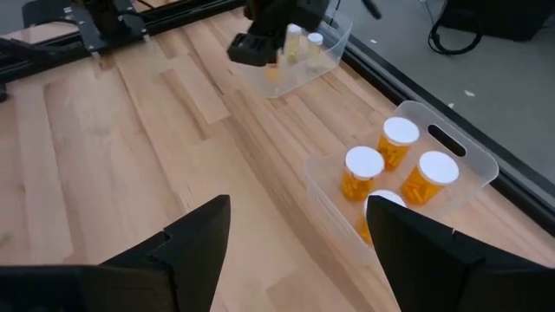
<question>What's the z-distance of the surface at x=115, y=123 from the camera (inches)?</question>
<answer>19 inches</answer>
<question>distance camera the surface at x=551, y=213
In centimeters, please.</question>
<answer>35 centimeters</answer>
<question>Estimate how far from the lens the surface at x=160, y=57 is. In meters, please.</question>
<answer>0.58 meters</answer>
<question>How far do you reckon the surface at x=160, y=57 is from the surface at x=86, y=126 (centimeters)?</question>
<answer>20 centimeters</answer>
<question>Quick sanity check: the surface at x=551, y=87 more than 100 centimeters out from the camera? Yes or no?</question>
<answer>yes</answer>
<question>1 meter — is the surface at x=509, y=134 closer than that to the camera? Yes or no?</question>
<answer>no</answer>
